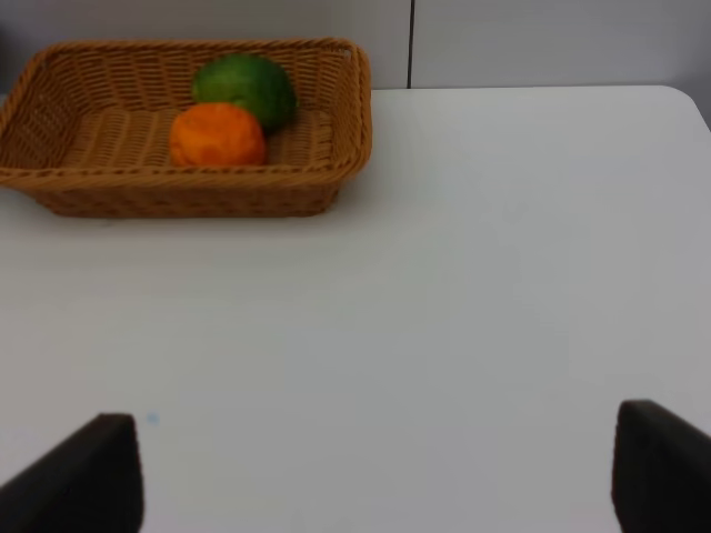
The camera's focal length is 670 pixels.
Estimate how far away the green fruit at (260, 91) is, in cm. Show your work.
Real size ≈ 8.9 cm
Opposite edges: (202, 67), (296, 107)
Size in pixels = sqrt((296 - 202)^2 + (107 - 67)^2) = 102 px
Distance from the camera = focal length * real size / size in pixels = 670 * 8.9 / 102 = 58.5 cm
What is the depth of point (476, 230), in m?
0.553
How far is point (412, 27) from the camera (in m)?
0.643
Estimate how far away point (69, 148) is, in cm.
62.3
